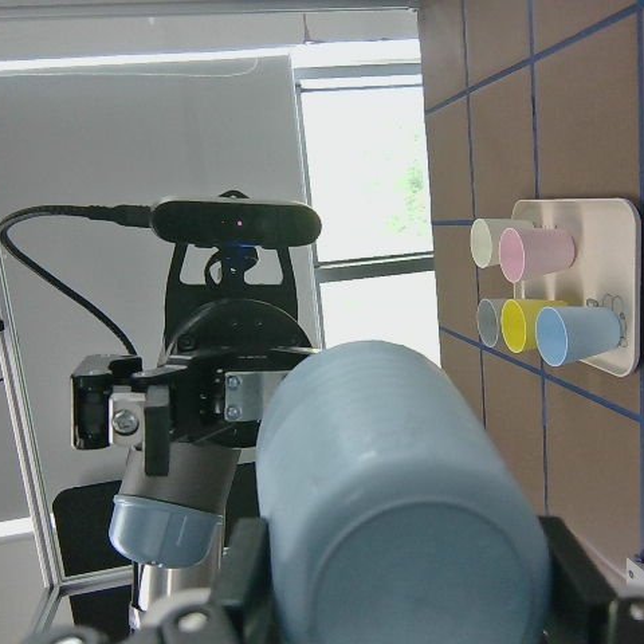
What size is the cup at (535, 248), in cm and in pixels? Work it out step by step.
Actual size ≈ 10.2 cm
Opposite edges: (499, 258), (571, 239)
Size in the image = √((571 − 499)² + (258 − 239)²) = 74 px
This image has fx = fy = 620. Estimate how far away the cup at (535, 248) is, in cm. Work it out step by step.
Depth = focal length × actual size / size in the image = 620 × 10.2 / 74 = 85.5 cm
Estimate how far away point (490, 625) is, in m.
0.123
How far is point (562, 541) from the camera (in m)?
0.138
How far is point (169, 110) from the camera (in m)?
2.265
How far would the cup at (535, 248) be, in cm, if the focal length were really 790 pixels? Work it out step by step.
Depth = focal length × actual size / size in the image = 790 × 10.2 / 74 = 108.9 cm
